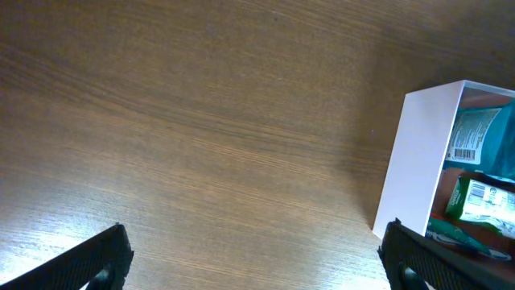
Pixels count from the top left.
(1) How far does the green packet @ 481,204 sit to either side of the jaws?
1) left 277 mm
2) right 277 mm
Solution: 2) right 277 mm
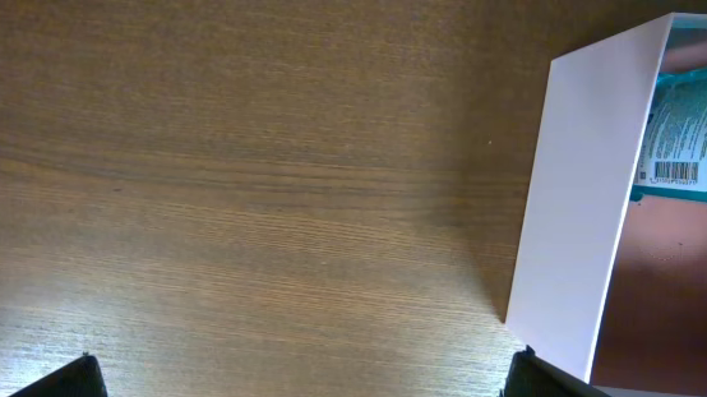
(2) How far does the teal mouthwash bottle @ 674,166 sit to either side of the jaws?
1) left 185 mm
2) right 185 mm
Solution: 2) right 185 mm
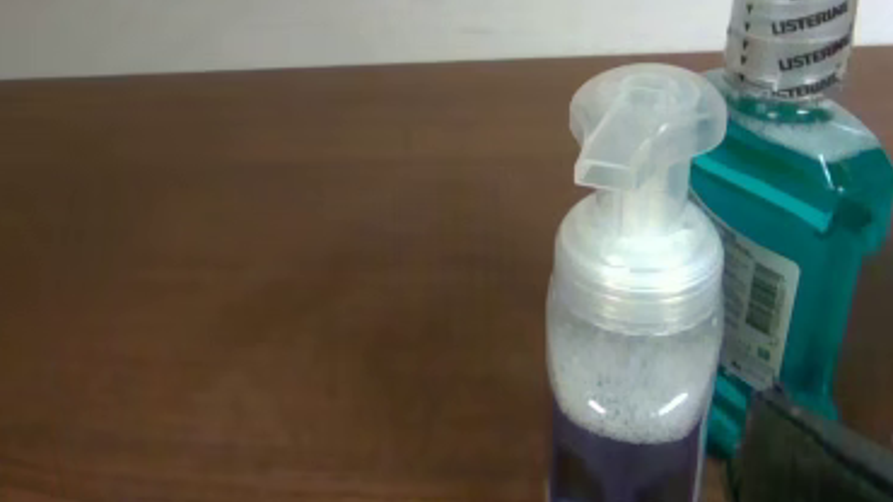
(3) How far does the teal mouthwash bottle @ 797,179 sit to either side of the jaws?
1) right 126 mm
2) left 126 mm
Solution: 1) right 126 mm
